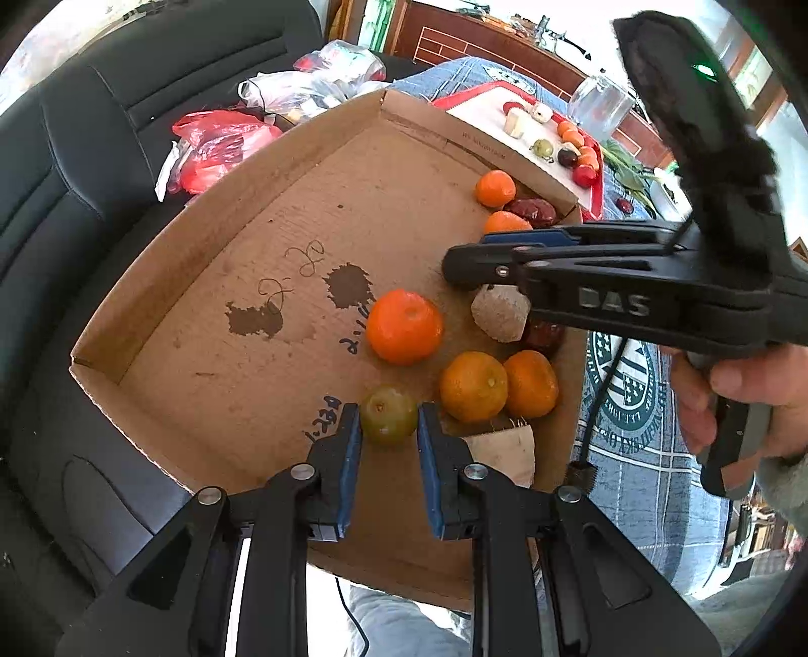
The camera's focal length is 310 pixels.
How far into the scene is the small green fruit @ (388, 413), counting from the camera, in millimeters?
109 mm
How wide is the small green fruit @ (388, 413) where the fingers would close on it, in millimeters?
21 mm
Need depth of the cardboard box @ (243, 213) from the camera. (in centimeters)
15.0 cm
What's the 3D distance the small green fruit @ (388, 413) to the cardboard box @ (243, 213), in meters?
0.131 m
